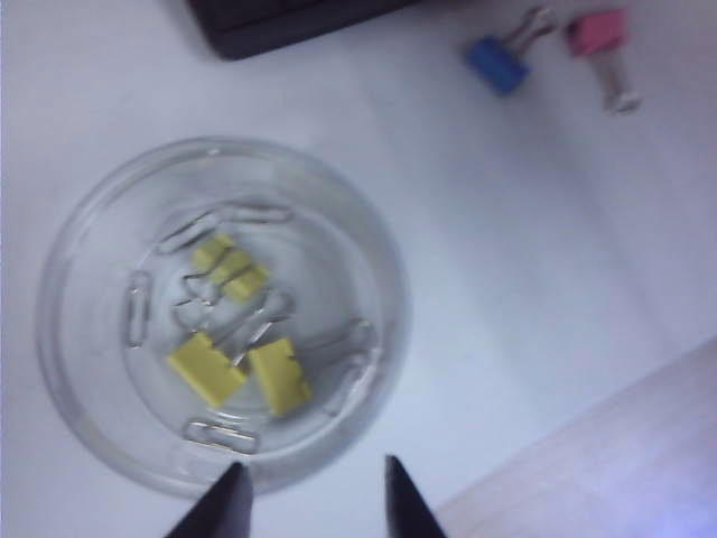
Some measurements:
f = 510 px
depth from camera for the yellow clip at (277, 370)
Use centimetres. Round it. approx. 19 centimetres
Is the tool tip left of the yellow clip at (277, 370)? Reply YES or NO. NO
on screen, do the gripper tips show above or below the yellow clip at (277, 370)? below
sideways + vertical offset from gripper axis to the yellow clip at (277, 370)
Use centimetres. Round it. 3 centimetres to the left; 5 centimetres down
